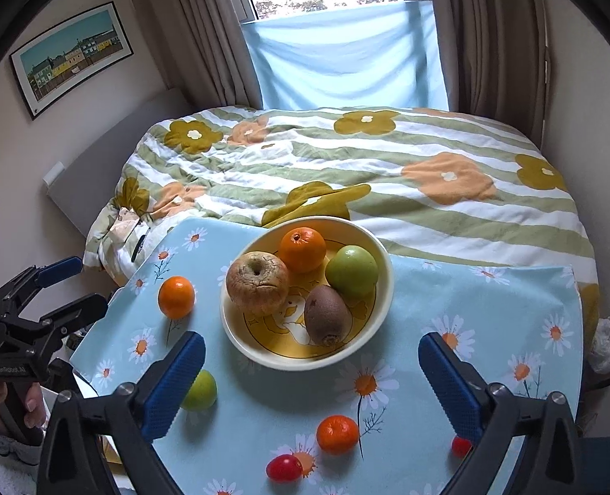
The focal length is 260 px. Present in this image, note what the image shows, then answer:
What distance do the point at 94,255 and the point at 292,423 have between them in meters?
1.198

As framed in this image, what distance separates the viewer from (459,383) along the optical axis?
0.066 metres

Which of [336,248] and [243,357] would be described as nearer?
[243,357]

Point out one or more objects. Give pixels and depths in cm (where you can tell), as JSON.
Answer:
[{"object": "cream bowl", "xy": [268, 357], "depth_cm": 23.9}, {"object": "green apple", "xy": [353, 270], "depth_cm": 25.2}, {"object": "kiwi", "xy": [326, 316], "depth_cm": 23.1}, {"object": "wrinkled apple", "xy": [257, 283], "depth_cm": 25.2}, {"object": "small mandarin", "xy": [337, 434], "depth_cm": 17.0}, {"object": "curtained window", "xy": [346, 55]}]

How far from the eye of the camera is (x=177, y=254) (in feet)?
1.403

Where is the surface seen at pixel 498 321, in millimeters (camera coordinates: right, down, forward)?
(217, 79, 215)

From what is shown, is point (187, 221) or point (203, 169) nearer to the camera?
point (187, 221)

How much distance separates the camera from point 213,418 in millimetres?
225

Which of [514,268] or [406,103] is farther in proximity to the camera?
[406,103]

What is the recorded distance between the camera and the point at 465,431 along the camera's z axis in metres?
0.055

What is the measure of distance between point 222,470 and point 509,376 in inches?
12.64

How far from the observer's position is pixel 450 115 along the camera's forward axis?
2.875ft

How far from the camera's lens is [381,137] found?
2.786ft

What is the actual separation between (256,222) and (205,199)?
0.318m

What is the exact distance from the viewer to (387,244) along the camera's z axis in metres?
0.552

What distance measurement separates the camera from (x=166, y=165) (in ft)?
3.439

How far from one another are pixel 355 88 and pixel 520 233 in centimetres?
121.3

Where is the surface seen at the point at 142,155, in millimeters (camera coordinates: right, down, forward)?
(-813, -475, 1024)
